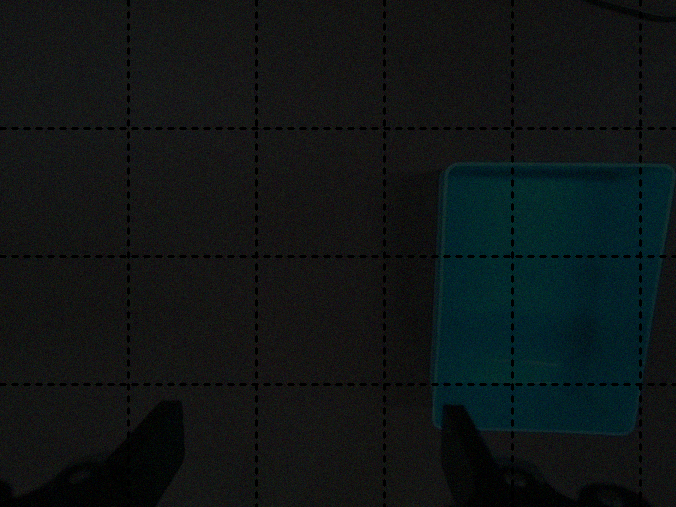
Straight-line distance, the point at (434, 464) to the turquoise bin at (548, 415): 0.182 m.
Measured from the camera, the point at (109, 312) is 0.601 m away.
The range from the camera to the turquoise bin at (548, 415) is 0.516 m.
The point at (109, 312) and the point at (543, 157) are 0.595 m apart.
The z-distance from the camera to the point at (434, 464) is 0.614 m.
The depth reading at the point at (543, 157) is 0.516 m.
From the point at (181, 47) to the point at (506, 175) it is 0.416 m.
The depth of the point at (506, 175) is 0.522 m.
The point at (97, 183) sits 0.564 m from the camera.
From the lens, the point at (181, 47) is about 0.520 m away.
